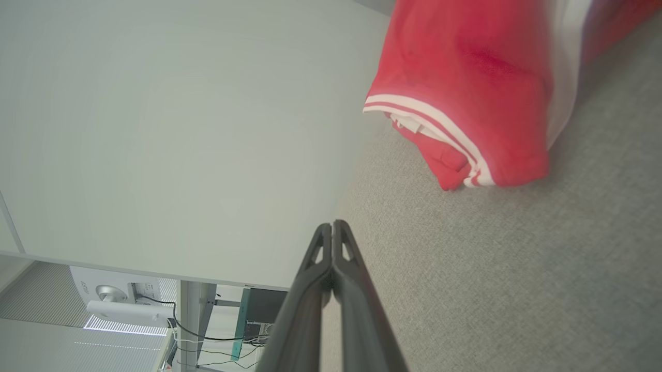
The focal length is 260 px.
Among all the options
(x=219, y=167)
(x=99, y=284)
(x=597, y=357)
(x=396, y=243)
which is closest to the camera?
(x=597, y=357)

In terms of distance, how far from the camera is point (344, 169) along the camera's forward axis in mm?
751

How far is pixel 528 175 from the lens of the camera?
118 mm

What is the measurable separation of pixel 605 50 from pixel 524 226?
0.290 feet

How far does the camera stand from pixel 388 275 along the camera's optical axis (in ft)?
0.772

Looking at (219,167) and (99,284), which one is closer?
(219,167)

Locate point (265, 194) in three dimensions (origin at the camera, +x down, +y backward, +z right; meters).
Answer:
(0.028, -0.753, -0.192)

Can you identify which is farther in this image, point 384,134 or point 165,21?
point 165,21

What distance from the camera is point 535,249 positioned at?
4.76 inches

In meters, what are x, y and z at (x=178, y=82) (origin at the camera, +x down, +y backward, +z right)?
(-0.242, -0.589, -0.358)

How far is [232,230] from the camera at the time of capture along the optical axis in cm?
79.1

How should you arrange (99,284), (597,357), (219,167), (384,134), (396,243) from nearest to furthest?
(597,357)
(396,243)
(384,134)
(219,167)
(99,284)

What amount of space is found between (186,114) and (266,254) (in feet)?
1.604

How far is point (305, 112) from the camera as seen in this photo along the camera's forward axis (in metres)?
0.664

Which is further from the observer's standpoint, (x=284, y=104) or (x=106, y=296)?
(x=106, y=296)

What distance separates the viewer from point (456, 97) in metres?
0.150

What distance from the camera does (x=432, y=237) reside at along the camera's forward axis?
19.1cm

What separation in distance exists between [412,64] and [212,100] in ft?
1.877

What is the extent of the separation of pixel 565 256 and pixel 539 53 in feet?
0.290

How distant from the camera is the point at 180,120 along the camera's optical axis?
24.70 inches

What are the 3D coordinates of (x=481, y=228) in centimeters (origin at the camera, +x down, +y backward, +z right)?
(2.6, -15.2, 9.1)

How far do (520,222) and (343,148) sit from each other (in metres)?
0.607

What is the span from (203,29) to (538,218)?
679mm
